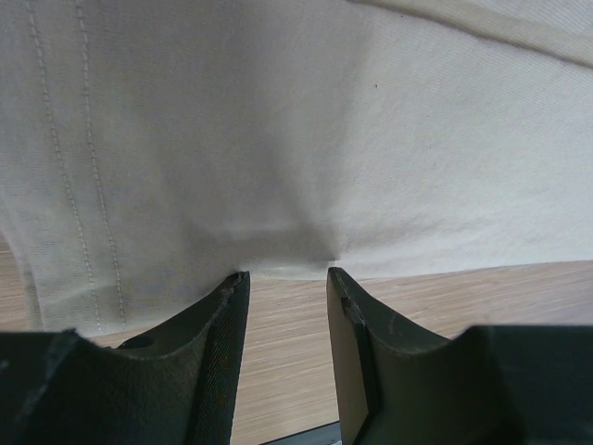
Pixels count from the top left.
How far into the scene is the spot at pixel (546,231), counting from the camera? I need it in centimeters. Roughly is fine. Approximately 19 centimeters.
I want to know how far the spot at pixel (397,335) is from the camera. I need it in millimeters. Approximately 75 millimeters.
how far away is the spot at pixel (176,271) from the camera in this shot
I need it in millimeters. Approximately 135 millimeters.
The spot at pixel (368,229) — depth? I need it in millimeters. Approximately 149 millimeters.
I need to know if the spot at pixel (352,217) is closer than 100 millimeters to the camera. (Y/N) N.
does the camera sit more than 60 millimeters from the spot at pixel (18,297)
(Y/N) Y.
